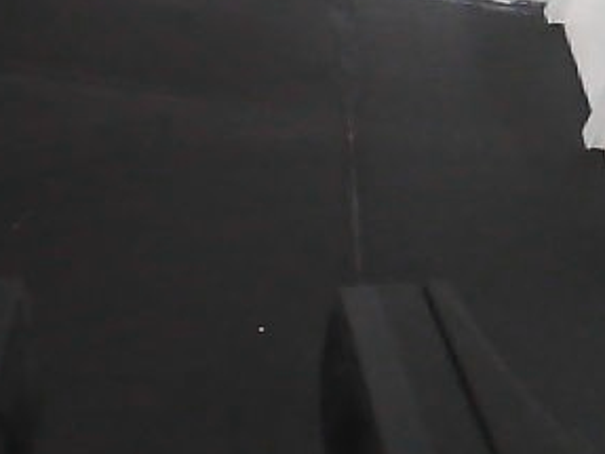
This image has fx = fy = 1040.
What's the depth of point x=302, y=180 in this frame (cm)? No need to be exact. Just the number.
=> 59
Estimate depth: point x=218, y=414. Report lengths in cm. No need to be exact. Just the number.
=> 47
Looking at this photo, is point x=536, y=309 farther from the camera than point x=530, y=444? True or false?
=> true
Please tell me the depth of the black worktop at x=123, y=117 as seen from the camera. Report lengths in cm. No need to be exact. Just the number.
=> 60
What's the z-distance of point x=275, y=34 from the camera (cm)? No need to be exact. Just the number.
=> 69
Give the depth of point x=197, y=1 relative to the camera. Report lengths in cm. No need to be exact. Just the number.
=> 70
